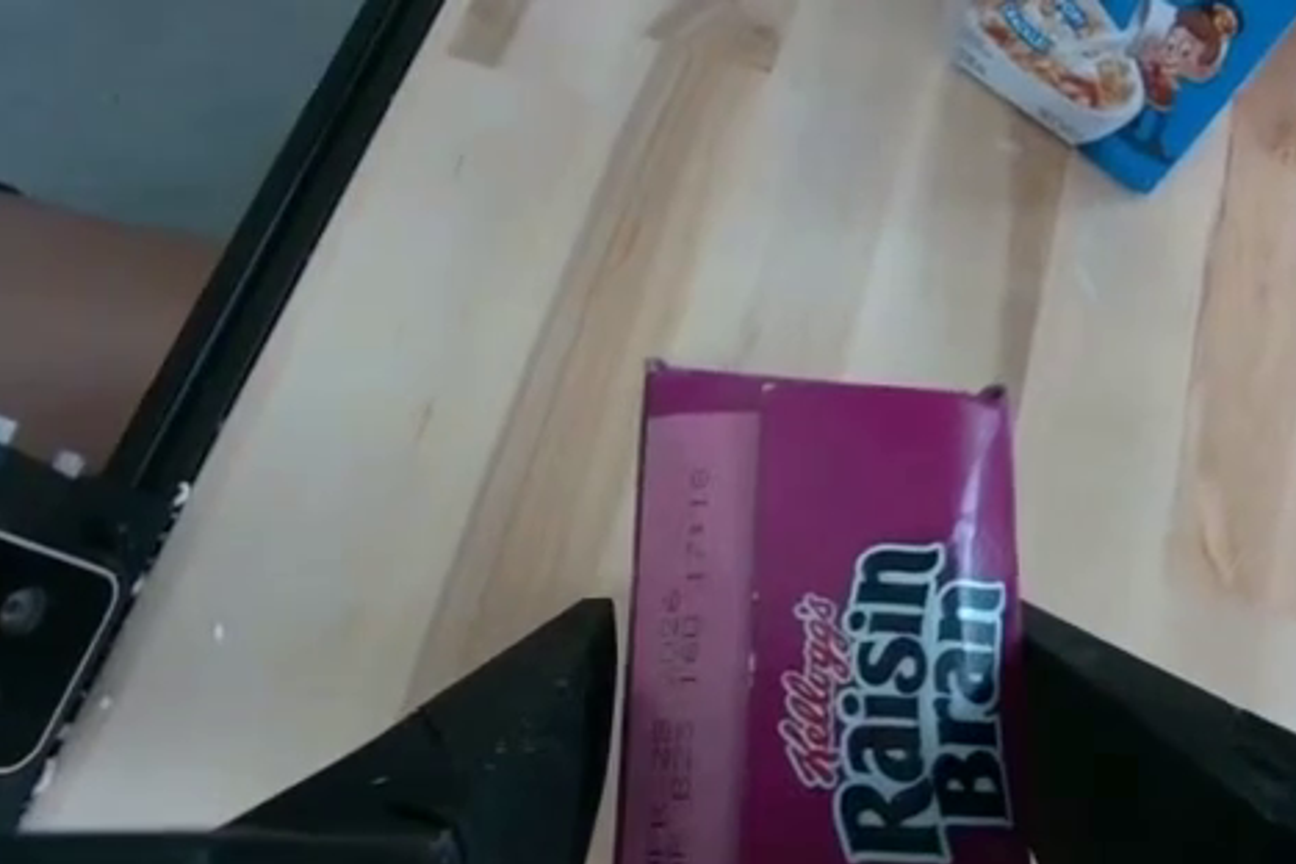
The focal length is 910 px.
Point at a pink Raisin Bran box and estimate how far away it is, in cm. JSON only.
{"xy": [823, 859], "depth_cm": 8.0}
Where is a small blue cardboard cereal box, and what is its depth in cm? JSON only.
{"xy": [1122, 70], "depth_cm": 23.0}
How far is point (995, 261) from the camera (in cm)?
24.6
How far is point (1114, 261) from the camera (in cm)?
24.9
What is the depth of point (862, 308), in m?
0.24
